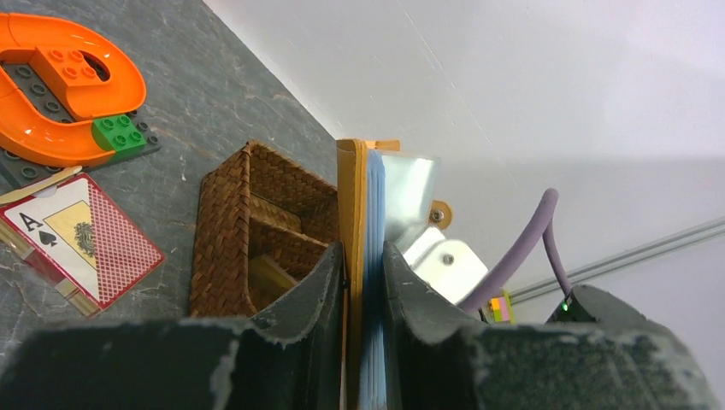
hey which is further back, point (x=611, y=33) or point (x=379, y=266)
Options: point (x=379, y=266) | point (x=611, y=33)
point (x=611, y=33)
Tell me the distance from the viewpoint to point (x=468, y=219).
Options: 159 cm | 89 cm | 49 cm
89 cm
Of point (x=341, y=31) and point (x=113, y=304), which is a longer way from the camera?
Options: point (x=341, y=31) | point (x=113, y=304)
point (x=341, y=31)
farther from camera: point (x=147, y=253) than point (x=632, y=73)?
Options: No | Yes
No
